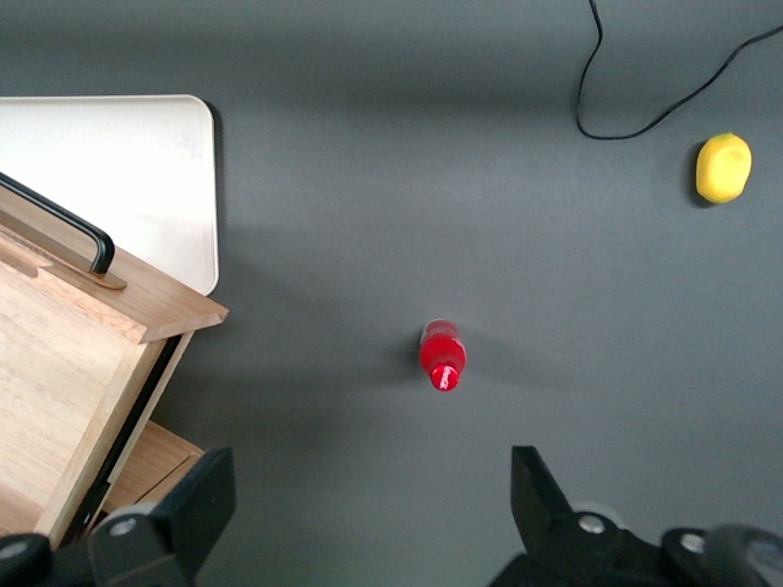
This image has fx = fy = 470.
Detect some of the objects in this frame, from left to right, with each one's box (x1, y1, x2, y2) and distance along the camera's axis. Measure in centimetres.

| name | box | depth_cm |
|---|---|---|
| white tray | [0, 95, 218, 295] | 63.2 |
| wooden cabinet | [0, 187, 228, 544] | 44.8 |
| red bottle | [420, 319, 466, 393] | 49.0 |
| yellow lemon | [696, 133, 751, 204] | 55.5 |

